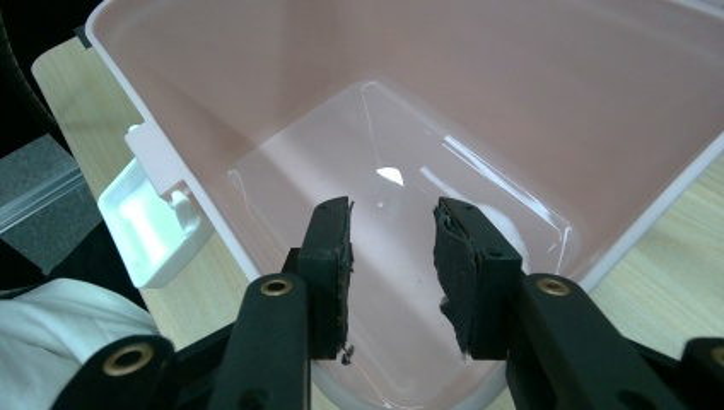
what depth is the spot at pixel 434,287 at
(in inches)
~8.3 in
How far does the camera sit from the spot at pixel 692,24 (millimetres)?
~121 mm
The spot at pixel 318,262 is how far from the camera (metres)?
~0.070 m
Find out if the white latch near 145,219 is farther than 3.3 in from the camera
Yes
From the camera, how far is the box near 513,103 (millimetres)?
~208 mm
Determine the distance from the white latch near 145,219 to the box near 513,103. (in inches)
~7.5 in
